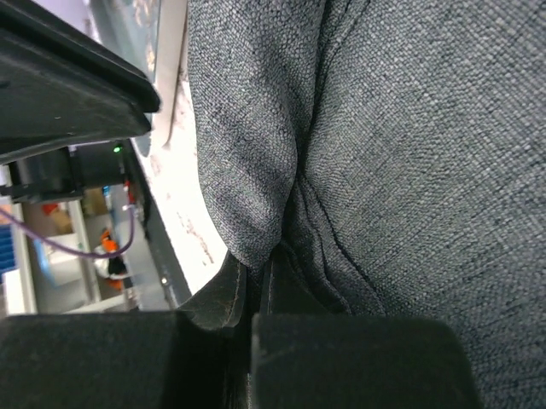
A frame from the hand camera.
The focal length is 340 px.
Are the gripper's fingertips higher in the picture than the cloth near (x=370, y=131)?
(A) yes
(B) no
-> (B) no
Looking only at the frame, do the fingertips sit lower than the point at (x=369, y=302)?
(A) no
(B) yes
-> (A) no
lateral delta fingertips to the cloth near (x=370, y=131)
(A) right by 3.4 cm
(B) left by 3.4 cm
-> (A) right by 3.4 cm
